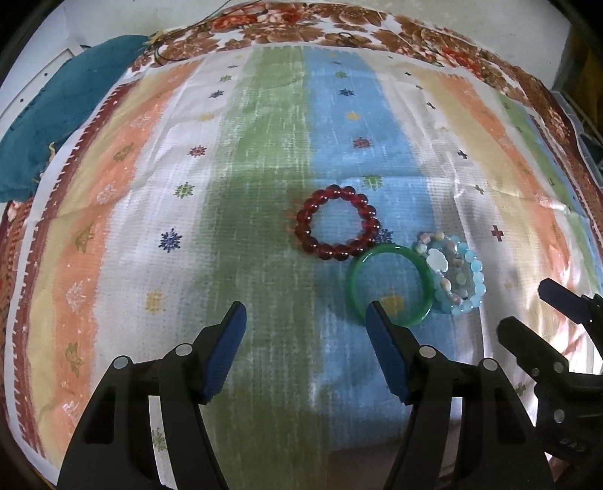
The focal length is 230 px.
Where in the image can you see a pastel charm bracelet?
(437, 259)

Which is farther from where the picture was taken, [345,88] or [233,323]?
[345,88]

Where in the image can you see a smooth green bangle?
(391, 285)

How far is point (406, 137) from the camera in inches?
9.47

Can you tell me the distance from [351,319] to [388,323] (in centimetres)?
7.5

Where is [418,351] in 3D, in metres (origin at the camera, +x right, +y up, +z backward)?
(0.042, -0.038, -0.073)

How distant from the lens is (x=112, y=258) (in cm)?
16.9

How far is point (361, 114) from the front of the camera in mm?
256

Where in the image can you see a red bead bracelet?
[337, 224]

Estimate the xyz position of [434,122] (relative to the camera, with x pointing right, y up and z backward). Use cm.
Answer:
(18.5, 18.1, -25.9)

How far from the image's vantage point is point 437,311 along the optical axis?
0.544ft

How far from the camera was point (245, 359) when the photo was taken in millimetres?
146

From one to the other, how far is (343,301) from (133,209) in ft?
0.74

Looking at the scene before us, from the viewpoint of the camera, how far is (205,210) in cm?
19.7

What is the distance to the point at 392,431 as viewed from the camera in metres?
0.13

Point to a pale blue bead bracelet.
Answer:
(467, 281)

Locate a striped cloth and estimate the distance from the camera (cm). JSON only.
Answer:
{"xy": [263, 188], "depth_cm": 20.8}

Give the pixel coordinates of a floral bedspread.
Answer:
(301, 26)

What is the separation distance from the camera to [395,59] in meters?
0.36

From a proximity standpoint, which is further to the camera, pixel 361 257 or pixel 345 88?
pixel 345 88

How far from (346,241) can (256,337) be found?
103 mm

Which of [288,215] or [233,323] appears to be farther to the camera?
[288,215]

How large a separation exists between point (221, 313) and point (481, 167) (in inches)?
13.38
